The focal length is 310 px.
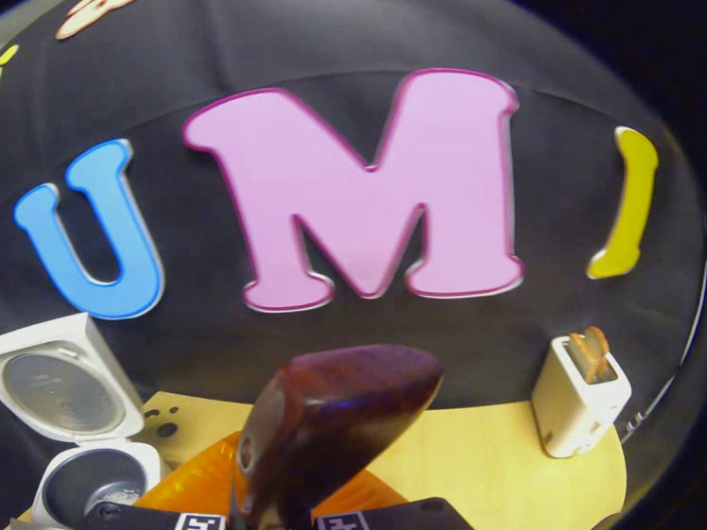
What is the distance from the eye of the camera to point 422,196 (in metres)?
0.314

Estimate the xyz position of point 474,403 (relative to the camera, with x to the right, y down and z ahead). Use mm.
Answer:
(273, 301, 539)

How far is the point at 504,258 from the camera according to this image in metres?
0.355

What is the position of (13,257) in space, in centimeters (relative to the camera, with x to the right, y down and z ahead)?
(-56.0, -4.7, 27.2)

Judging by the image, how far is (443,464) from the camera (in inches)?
16.22

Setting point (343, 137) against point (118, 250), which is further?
point (118, 250)

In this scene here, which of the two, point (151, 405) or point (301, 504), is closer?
point (301, 504)

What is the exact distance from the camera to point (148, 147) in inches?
10.75

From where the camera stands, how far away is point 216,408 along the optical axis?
58.5 cm

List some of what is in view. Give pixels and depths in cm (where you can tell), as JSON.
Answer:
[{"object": "spoon", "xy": [330, 427], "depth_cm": 4.6}, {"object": "chopstick holder", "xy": [575, 400]}, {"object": "counter", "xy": [484, 474], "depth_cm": 36.9}, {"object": "open cooker", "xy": [78, 479], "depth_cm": 20.7}]

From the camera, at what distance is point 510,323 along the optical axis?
43.6 cm

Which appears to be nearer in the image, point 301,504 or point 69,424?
point 301,504

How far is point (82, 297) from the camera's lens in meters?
0.356

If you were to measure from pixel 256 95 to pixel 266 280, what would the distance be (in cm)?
24.6

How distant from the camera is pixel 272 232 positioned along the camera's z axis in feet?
1.080

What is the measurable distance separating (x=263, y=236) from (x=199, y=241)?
0.279 feet

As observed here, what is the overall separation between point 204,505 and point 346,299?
0.335 metres

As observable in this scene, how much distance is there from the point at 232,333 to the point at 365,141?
356 millimetres
